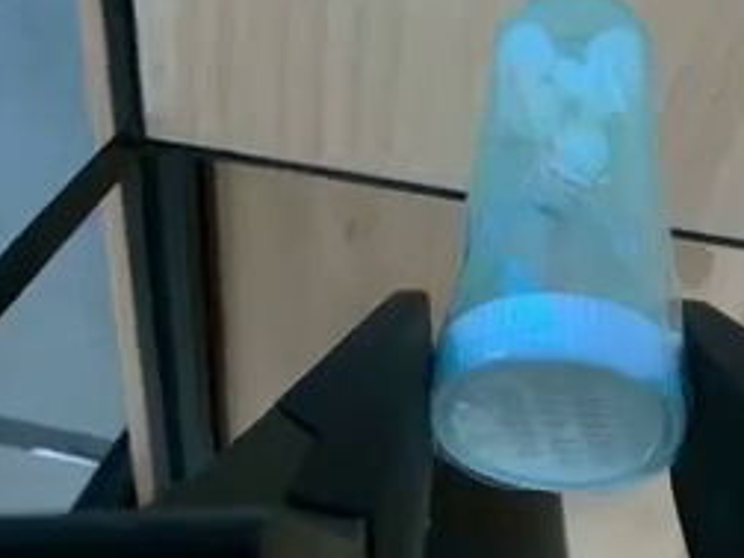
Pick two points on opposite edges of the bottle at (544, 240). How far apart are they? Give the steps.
Actual size ~ 2.1 cm
Edges: (465, 240), (668, 240)
Apparent size = 668 - 465 = 203 px
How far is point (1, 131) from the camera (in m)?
1.290
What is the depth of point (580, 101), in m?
0.109
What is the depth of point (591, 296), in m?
0.084
